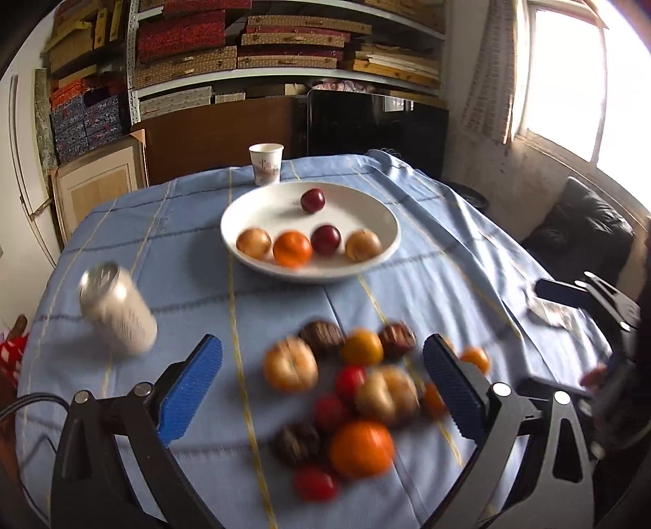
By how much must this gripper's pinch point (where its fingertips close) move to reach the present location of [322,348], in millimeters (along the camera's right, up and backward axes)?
(0, -37, -84)

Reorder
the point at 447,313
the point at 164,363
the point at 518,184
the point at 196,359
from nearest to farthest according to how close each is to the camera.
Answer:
the point at 196,359
the point at 164,363
the point at 447,313
the point at 518,184

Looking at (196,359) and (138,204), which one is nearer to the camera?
(196,359)

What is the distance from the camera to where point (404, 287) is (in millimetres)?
304

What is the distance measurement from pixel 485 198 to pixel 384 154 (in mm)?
1124

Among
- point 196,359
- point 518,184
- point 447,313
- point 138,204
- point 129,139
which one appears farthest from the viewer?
point 518,184

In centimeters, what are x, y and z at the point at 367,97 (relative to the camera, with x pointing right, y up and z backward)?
(24.4, 92.4, -111.1)

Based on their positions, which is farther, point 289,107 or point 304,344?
point 289,107

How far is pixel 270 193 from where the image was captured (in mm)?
420

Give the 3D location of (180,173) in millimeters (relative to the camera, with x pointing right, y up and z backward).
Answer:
(-738, 497, -1093)

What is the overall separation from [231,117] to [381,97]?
2.671 ft

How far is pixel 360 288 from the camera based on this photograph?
300 millimetres

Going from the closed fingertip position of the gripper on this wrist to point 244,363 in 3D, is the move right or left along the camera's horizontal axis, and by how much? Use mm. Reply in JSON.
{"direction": "left", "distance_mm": 72}

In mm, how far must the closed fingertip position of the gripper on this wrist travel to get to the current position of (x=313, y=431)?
89

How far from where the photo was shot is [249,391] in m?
0.195

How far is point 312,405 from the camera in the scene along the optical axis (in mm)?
190

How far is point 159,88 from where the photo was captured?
2.596 ft

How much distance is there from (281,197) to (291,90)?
1.102 m

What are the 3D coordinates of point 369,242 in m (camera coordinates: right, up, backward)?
(0.058, 0.031, -0.302)

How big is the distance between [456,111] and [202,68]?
156.3cm

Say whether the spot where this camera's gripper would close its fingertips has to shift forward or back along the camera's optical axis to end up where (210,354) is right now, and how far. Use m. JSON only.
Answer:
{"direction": "back", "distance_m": 0.031}

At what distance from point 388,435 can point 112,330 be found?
24.4 centimetres

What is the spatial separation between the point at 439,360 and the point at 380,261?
198 mm

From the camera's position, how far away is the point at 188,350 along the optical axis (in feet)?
0.711

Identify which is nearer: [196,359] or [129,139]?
[196,359]

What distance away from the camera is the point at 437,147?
141.1cm

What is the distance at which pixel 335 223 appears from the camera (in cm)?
40.1
